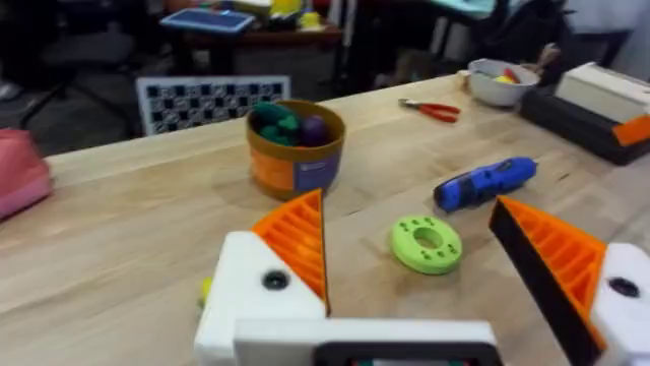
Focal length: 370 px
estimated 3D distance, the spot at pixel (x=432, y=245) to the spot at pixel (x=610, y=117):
53.3 cm
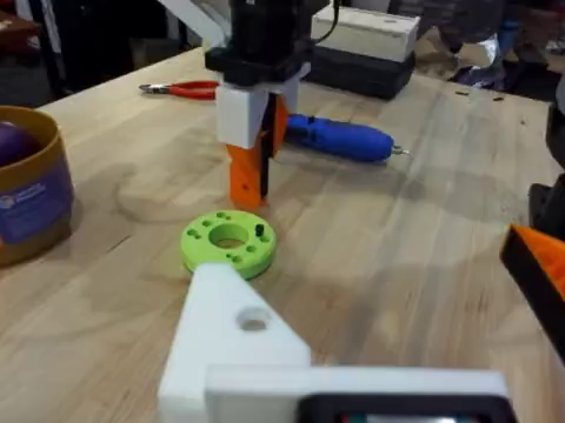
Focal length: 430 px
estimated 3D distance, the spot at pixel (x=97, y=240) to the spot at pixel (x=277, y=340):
35.0 cm
